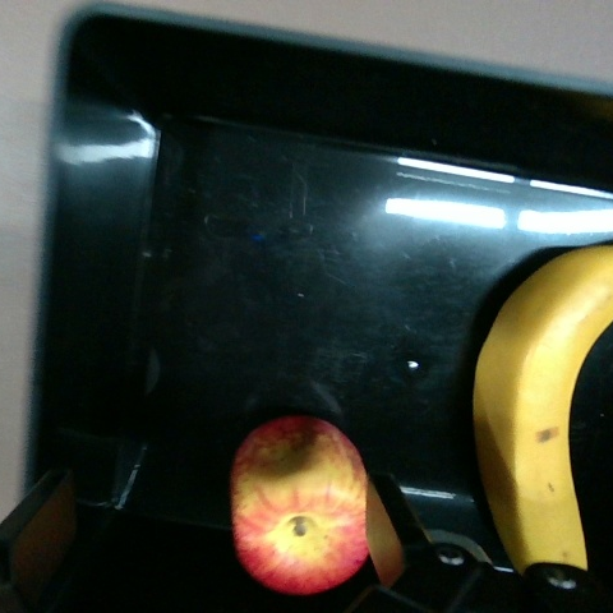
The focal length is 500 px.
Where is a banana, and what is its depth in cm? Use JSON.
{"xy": [544, 332], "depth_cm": 21.9}
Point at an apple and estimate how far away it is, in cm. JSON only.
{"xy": [296, 471], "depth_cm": 20.8}
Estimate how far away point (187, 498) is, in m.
0.28
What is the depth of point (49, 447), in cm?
18.4
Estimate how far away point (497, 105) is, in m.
0.17
